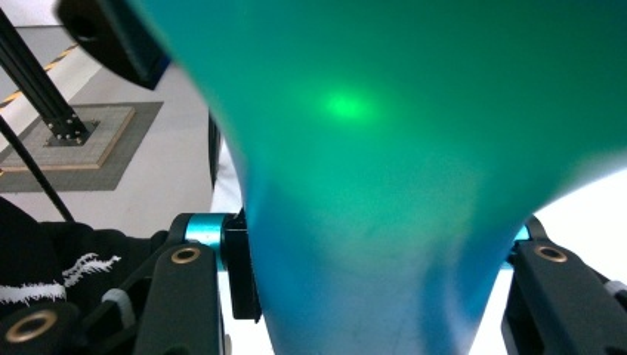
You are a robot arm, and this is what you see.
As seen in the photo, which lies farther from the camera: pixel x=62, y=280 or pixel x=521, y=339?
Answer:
Pixel x=62, y=280
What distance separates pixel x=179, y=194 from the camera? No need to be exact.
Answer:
1170 millimeters
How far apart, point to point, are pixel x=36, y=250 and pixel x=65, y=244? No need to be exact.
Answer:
37 millimeters
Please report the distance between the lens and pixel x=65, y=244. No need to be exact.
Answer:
349 millimeters
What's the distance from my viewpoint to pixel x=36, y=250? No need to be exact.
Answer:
312 millimeters
